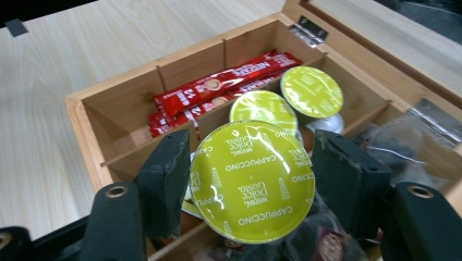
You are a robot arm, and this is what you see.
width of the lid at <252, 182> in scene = 0.043 meters
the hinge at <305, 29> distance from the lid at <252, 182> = 0.213 meters
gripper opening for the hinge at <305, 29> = 0.018 meters
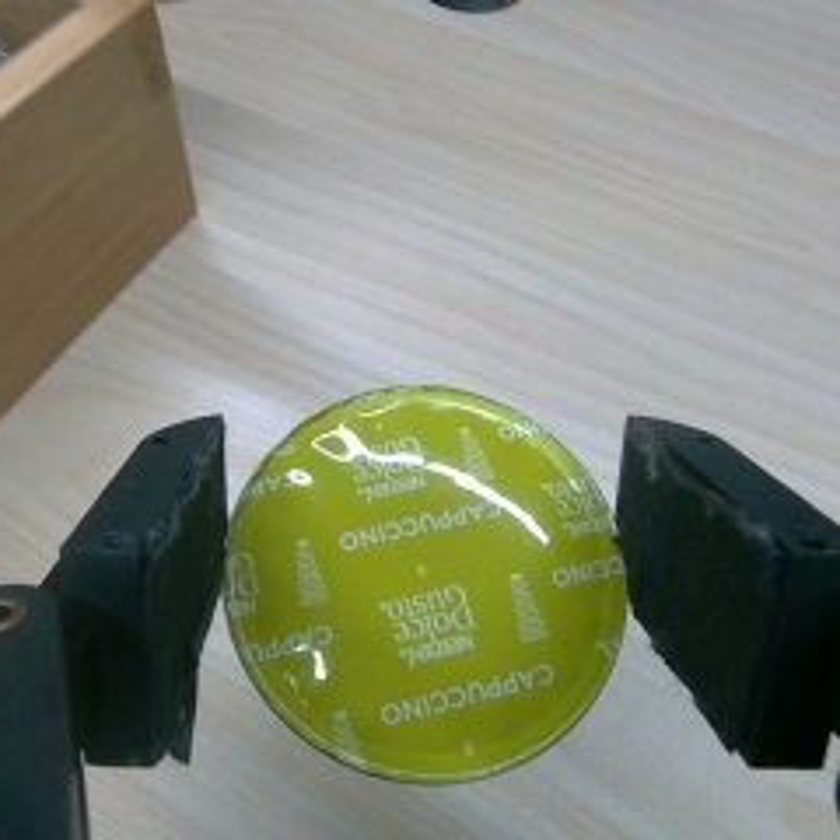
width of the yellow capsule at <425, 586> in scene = 0.043 meters
